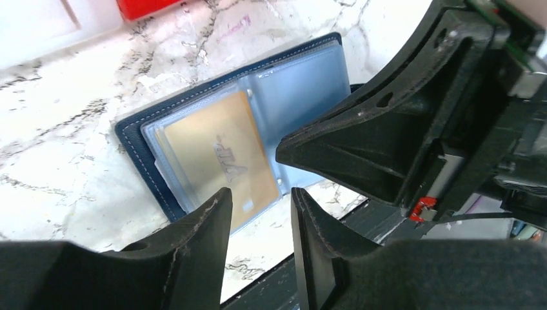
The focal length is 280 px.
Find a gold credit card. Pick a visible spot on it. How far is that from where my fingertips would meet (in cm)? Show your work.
Where the fingertips would meet: pixel (262, 193), depth ≈ 14.9 cm
Gold credit card: pixel (213, 138), depth ≈ 16.7 cm
Ahead = object depth - fingertip depth = 16.7 - 14.9 = 1.8 cm
Right of the fingertips ≈ -3.0 cm
Down from the fingertips ≈ -3.1 cm
Straight-line distance = √(ahead² + right² + down²) = √(1.8² + (-3.0)² + (-3.1)²) = 4.7 cm
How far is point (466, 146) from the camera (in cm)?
12.5
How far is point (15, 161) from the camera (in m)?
0.127
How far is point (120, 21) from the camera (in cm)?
10.8
